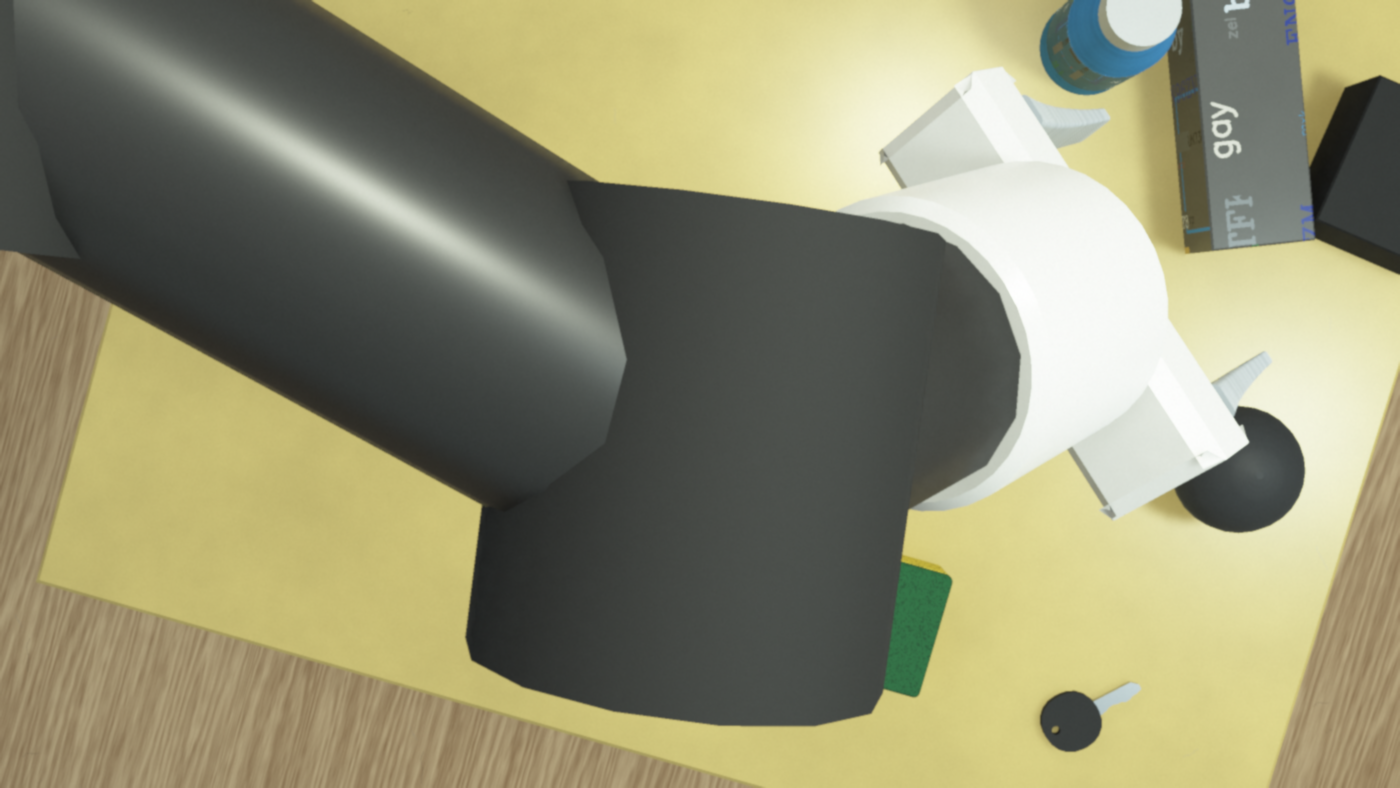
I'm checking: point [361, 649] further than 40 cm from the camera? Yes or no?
Yes

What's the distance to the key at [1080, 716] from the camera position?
71.6 cm

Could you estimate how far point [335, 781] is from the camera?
138.2 cm

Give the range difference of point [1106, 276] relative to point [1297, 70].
-31.6 cm

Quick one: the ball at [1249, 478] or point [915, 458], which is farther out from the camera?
The ball at [1249, 478]

